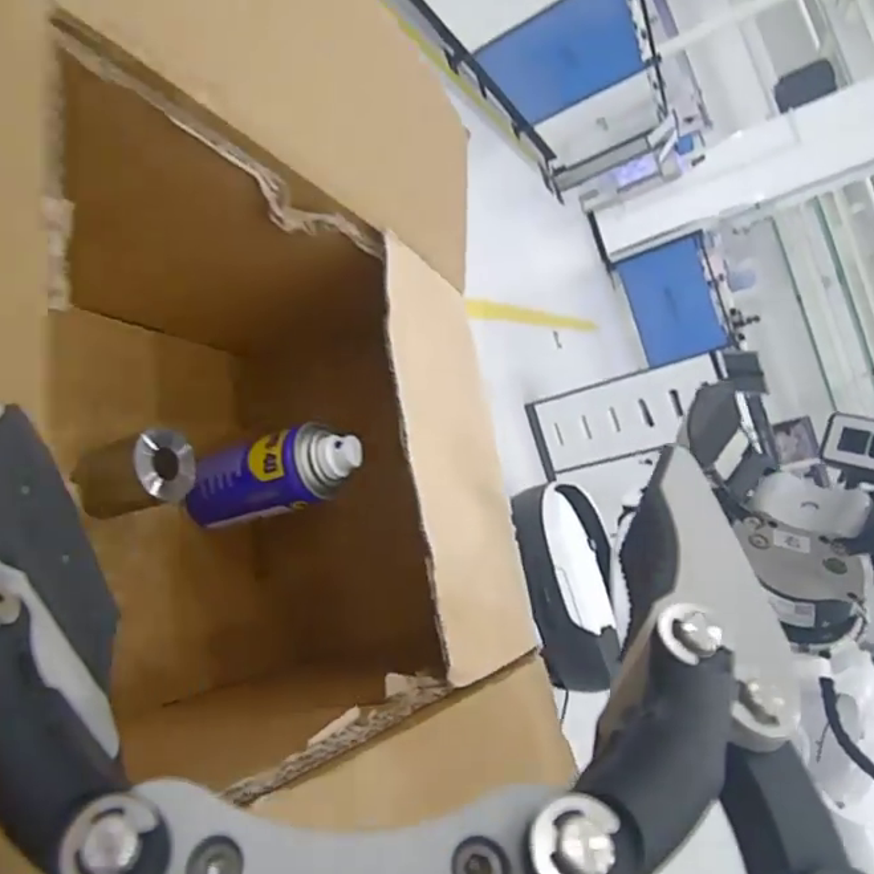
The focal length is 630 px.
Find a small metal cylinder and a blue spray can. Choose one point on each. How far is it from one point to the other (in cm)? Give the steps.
Small metal cylinder: at (149, 467), depth ~ 30.3 cm
Blue spray can: at (277, 472), depth ~ 33.4 cm
Offset in the image plane ~ 5.9 cm
Depth offset = 33.4 - 30.3 = 3.1 cm
Total distance = sqrt(offset in the image plane**2 + depth offset**2) = sqrt(5.9**2 + 3.1**2) = 6.7 cm
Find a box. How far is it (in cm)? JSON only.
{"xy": [236, 195], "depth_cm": 28.1}
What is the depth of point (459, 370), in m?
0.382
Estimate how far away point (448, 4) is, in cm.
328.9
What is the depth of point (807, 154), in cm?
622.9
